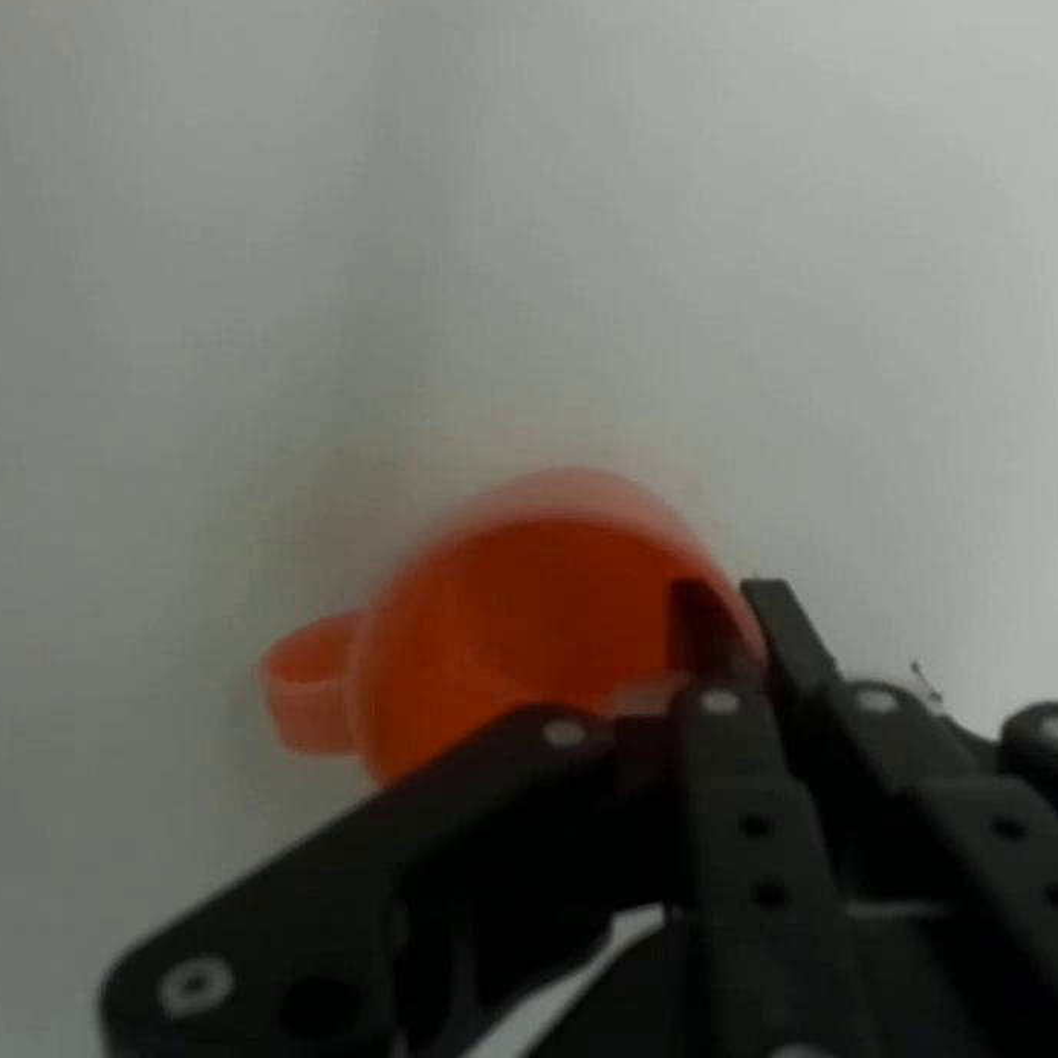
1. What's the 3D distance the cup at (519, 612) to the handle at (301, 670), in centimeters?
3.6 cm
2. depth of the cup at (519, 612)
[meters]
0.181 m
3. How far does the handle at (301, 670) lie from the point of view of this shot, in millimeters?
177 mm
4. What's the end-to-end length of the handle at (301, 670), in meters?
0.020 m
